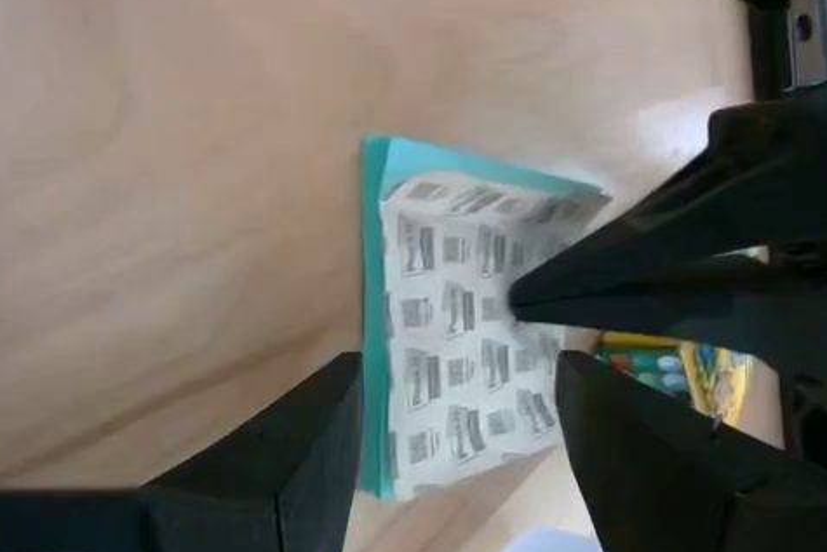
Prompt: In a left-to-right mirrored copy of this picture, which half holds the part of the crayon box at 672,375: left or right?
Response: Left

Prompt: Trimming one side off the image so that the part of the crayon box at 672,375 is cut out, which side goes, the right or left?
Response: Right

